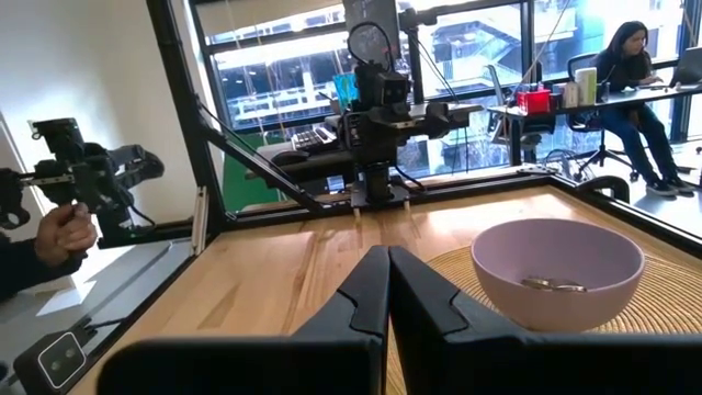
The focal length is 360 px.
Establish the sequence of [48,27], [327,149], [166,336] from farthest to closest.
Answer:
[48,27], [327,149], [166,336]

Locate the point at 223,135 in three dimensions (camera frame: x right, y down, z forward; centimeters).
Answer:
(-26.8, -12.8, 72.6)

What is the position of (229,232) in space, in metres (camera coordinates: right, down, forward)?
(-0.258, 0.069, 0.737)

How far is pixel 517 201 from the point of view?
0.676 metres

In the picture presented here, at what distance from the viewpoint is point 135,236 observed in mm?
763

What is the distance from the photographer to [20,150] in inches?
81.72

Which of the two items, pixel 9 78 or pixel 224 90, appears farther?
pixel 224 90

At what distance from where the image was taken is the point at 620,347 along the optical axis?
3.5 cm

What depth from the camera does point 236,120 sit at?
326.5 centimetres

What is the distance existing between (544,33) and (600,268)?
11.696 ft

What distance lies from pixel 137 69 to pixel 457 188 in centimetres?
294.5

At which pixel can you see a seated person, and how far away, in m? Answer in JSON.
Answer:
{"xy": [636, 66], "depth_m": 2.330}

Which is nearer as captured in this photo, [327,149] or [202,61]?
[327,149]

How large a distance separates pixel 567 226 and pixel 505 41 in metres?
3.420

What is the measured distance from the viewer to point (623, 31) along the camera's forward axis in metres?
2.300

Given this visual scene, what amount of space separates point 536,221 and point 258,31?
10.108 ft

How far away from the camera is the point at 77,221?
500 millimetres

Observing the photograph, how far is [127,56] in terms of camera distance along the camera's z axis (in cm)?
274.8
